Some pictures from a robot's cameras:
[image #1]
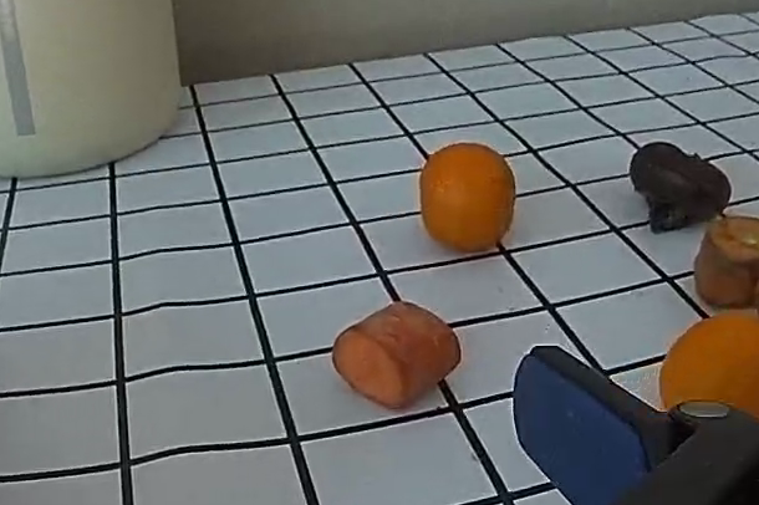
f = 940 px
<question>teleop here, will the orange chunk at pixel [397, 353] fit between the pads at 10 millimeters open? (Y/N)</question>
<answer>N</answer>
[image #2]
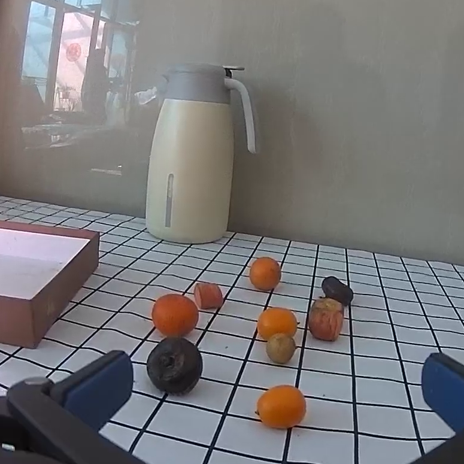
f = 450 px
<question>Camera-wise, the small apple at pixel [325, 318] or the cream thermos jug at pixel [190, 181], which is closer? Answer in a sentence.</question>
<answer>Of the small apple at pixel [325, 318] and the cream thermos jug at pixel [190, 181], the shallower in depth is the small apple.</answer>
